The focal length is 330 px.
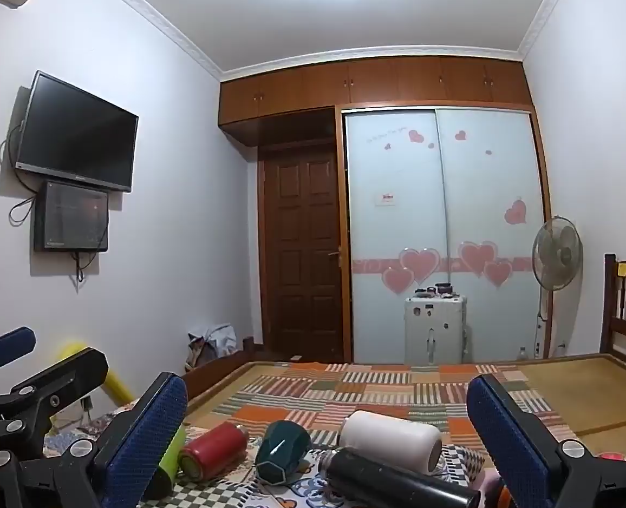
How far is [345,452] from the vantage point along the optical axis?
1.232 ft

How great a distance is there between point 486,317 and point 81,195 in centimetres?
255.8

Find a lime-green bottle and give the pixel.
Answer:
(167, 459)

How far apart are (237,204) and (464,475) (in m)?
2.95

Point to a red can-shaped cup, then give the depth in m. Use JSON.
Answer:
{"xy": [213, 450], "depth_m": 0.405}

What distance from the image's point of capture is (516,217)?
209.7 cm

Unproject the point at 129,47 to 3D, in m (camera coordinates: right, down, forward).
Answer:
(-1.098, -1.261, 1.499)

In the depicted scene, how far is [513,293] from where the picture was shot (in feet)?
6.85

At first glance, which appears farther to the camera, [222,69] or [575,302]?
[222,69]

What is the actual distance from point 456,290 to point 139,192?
7.105ft

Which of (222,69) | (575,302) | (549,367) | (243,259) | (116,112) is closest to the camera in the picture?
(549,367)

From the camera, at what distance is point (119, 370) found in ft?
4.84

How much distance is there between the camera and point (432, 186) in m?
2.28

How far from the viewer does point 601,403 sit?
74.2cm

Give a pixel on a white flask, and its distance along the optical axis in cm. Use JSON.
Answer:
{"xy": [391, 440], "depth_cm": 38.3}

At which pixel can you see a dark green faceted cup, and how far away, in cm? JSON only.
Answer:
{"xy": [281, 450], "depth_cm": 40.0}

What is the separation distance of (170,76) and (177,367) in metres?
1.99

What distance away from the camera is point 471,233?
2191 millimetres

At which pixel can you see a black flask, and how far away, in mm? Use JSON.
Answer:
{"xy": [402, 483], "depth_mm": 298}

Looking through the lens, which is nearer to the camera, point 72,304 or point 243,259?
point 72,304

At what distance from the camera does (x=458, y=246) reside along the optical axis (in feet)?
7.27

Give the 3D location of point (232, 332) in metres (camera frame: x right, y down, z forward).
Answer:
(-0.581, 0.552, 2.298)
